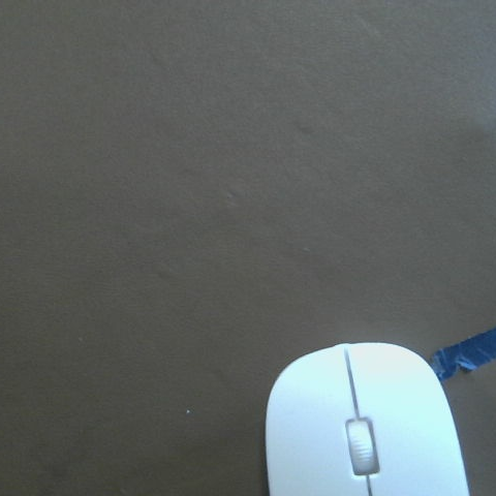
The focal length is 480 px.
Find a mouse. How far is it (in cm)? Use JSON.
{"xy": [360, 424], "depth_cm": 13.8}
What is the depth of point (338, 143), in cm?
16.1
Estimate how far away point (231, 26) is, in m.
0.162
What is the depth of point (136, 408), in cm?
15.9
